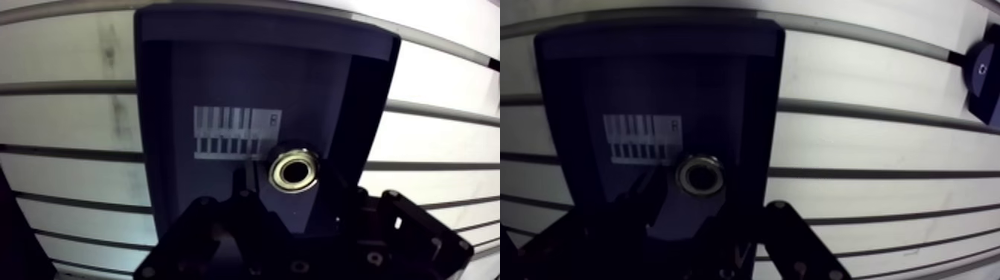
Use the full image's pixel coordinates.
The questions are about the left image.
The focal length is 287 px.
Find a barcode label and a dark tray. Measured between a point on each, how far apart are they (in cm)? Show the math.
Barcode label: pixel (237, 133), depth ≈ 16.9 cm
Dark tray: pixel (224, 75), depth ≈ 15.0 cm
Difference across the image ≈ 3.1 cm
Depth difference = 16.9 - 15.0 = 1.9 cm
Straight-line distance = sqrt(difference across the image^2 + depth difference^2) = sqrt(3.1^2 + 1.9^2) = 3.6 cm
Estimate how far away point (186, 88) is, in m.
0.15
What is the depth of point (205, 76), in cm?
15.0
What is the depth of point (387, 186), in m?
0.21
